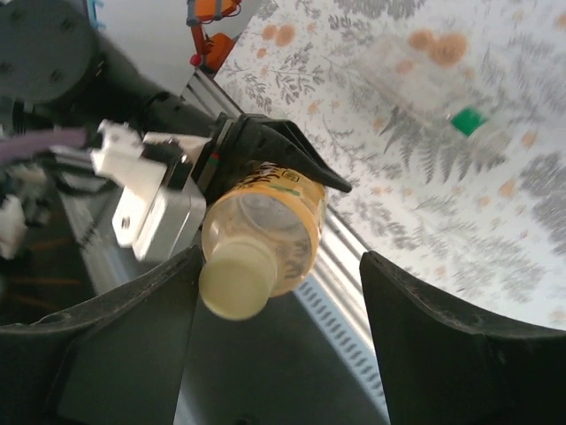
(1) is the gripper right of the green cap located at 468,119
A. No
B. Yes
Solution: A
(2) Depth to the pale cap located at 234,283, please.
A. 138mm
B. 69mm
C. 97mm
Solution: A
(3) how far do I still have to push forward to be even with the amber bottle located at 275,222
A. 13mm
B. 24mm
Solution: B
(4) What's the sideways correction so the jaws line up with the amber bottle located at 275,222?
Solution: left 3mm
(5) I need to center on the pale cap located at 234,283. Shift left or right?
A. right
B. left
Solution: B
